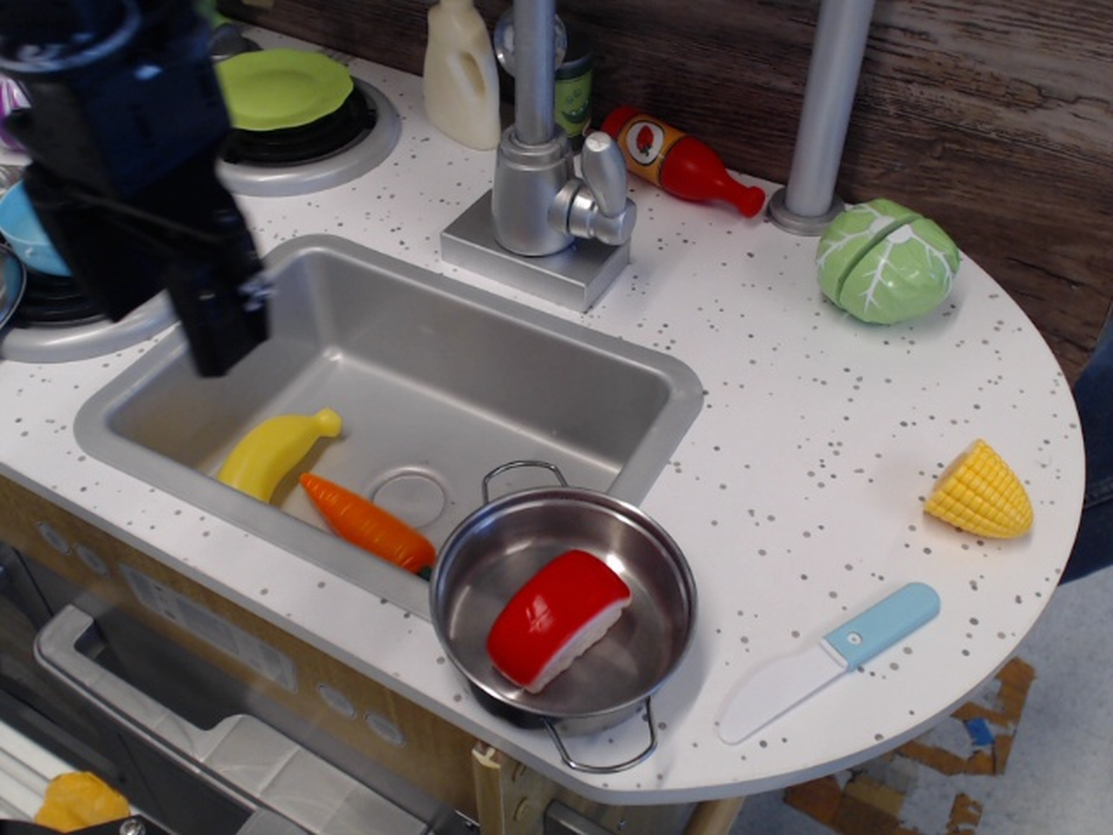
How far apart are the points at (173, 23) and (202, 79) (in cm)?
2.0
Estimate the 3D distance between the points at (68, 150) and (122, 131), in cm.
2.1
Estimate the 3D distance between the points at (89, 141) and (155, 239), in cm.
3.7
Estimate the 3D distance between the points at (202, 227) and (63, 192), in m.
0.072
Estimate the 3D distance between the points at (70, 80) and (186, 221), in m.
0.045
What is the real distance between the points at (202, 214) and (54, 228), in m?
0.075
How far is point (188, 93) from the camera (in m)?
0.308
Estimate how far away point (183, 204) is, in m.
0.300
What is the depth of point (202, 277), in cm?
30.8
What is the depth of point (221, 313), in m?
0.334
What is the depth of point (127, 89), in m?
0.291
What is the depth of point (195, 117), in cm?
31.4
